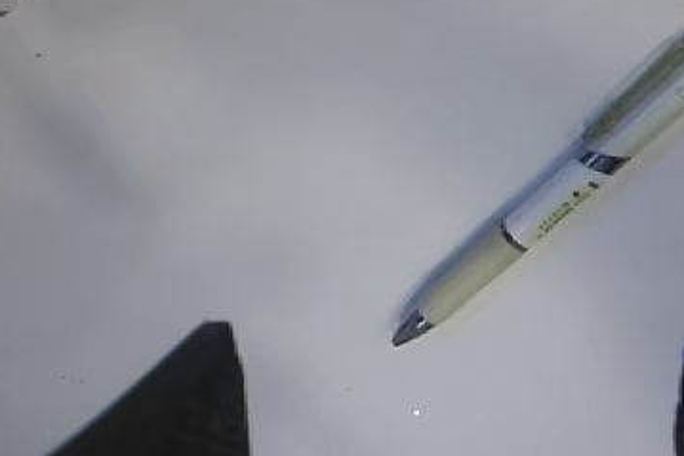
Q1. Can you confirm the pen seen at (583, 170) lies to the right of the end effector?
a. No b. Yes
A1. b. Yes

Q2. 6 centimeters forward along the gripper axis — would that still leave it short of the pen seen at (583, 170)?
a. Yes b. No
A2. a. Yes

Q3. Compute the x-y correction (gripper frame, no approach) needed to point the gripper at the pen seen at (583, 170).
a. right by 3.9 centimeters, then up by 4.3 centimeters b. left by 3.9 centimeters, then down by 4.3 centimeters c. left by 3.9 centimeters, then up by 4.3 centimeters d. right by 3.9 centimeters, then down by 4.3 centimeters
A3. d. right by 3.9 centimeters, then down by 4.3 centimeters

